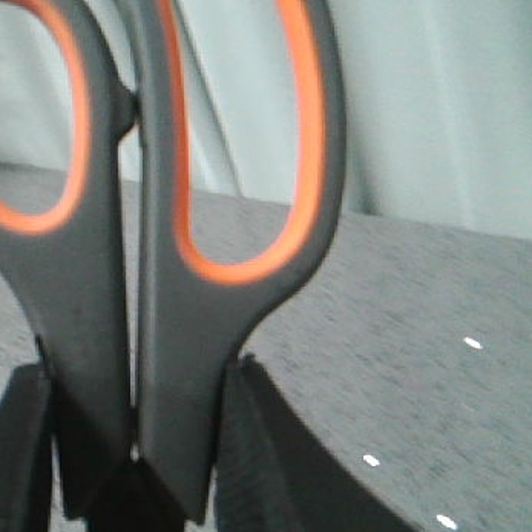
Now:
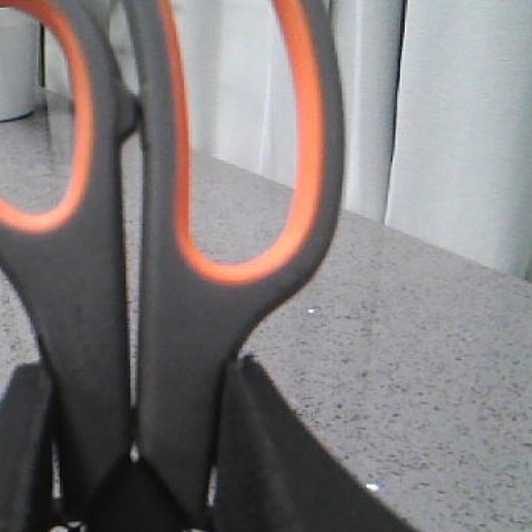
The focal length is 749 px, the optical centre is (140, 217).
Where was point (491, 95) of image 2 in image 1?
[283, 71]
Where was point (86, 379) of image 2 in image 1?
moved
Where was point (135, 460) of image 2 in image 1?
moved
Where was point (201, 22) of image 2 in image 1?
[25, 57]
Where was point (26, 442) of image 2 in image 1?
on the gripper
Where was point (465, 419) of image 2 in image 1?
[348, 367]
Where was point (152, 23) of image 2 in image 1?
moved
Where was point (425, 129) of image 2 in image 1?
[245, 109]
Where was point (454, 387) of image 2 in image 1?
[334, 339]
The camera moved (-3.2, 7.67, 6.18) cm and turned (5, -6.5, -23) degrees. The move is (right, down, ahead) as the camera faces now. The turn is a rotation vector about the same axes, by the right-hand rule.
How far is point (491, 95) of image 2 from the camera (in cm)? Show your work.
Same point in image 1: (283, 71)
Lens distortion: small
With the camera's turn undone = (283, 71) rotated by (-5, 6.5, 23) degrees = (404, 218)
Shift in y = 218 − 95 = 123 px
Pixels from centre = 218 − 217 = 1 px
Depth = (focal length × move down − pixels from centre × move ahead) / shift = (749 × 7.67 − 1 × 6.18) / 123 = (5744.83 − 6.18) / 123 = 5738.65 / 123 = 46.7 cm
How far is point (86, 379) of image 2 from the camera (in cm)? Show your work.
Same point in image 1: it moved, so can't triangulate
Estimated depth ≈ 9.8 cm
